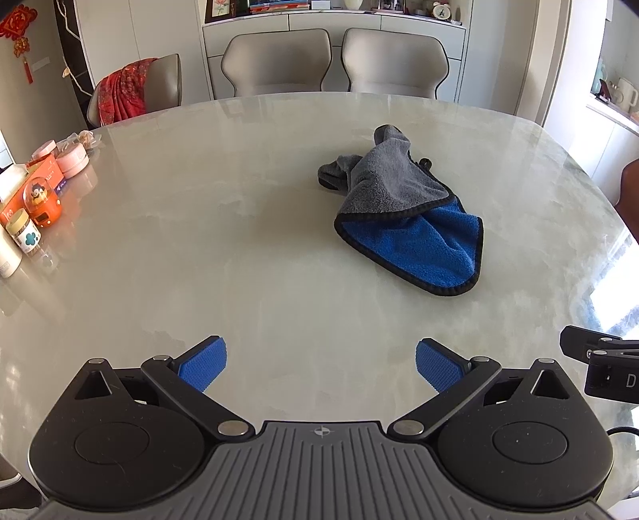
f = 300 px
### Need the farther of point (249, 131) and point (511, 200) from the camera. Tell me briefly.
That would be point (249, 131).

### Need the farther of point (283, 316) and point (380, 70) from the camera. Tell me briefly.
That would be point (380, 70).

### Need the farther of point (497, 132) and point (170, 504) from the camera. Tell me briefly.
That would be point (497, 132).

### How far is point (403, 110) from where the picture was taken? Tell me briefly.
About 57.1 centimeters from the camera.

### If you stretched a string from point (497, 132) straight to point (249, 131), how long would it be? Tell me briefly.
I get 55.0 centimeters.

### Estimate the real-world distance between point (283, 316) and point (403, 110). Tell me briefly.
Somewhere around 54.2 centimeters.

